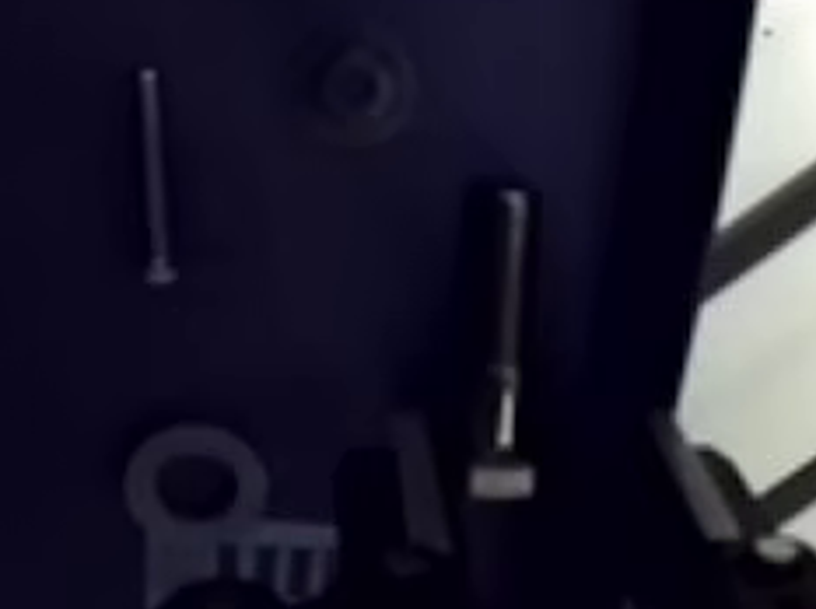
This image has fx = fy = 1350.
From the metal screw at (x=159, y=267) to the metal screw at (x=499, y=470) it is 58 mm.
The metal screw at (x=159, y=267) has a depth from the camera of 195 mm.
